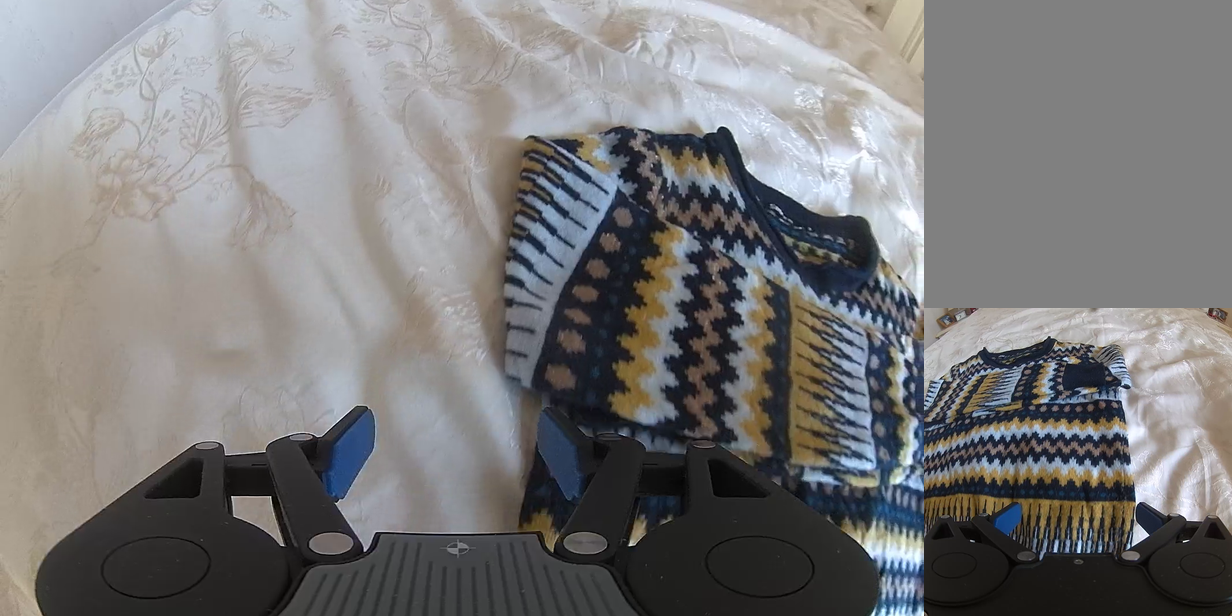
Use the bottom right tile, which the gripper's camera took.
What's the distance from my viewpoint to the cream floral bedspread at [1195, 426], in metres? 0.213 metres
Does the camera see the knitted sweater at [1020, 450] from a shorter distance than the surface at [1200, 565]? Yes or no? no
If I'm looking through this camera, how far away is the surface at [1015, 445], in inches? 8.4 inches
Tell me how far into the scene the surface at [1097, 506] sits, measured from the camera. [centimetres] 17.4 centimetres
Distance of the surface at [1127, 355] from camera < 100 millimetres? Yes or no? no
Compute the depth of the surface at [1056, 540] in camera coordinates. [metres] 0.161 metres
